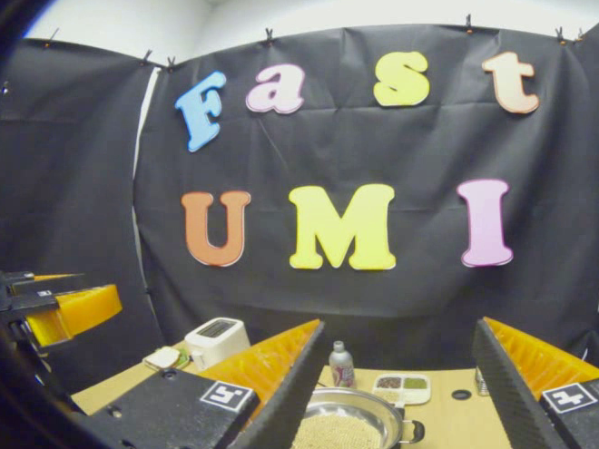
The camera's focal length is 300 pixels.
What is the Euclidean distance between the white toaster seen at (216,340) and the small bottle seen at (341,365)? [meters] 0.354 m
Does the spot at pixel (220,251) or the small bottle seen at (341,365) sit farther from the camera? The spot at pixel (220,251)
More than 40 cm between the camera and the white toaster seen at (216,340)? Yes
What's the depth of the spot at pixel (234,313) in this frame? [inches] 39.8 in
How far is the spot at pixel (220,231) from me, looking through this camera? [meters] 1.019 m
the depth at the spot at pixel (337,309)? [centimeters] 88.1 cm
